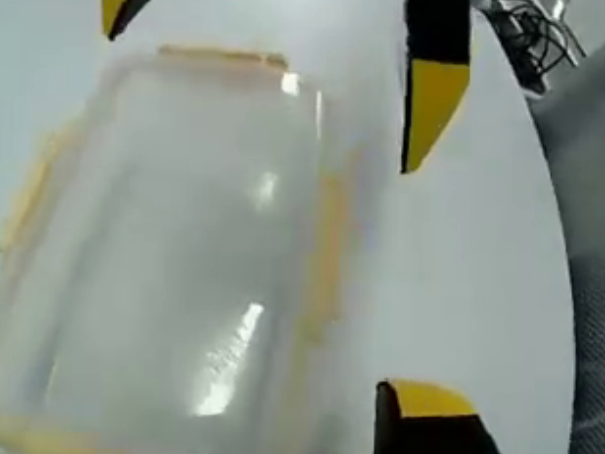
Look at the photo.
### I'd like to know the distance between the yellow latches at (318, 259) and the surface at (169, 341). Give it in cm. Just the number.
8.8

### So how far is the surface at (147, 296) from the surface at (439, 237)? Give it in cm. Just the number.
17.0

### Distance from the surface at (42, 263) to the surface at (192, 177)? Give it in cm. Just the number.
10.0

### How far into the scene is the yellow latches at (318, 259), counting from the camera? Give it in cm. Just the number.
22.3

### Say how far the surface at (239, 333) is from the surface at (329, 349). Give it in cm. Just the number.
4.5

### Can you tell me which is farther away, the surface at (169, 341) or the surface at (439, 237)?
surface at (439, 237)

### The surface at (192, 177) and the surface at (147, 296): which is further from the camera?
surface at (192, 177)

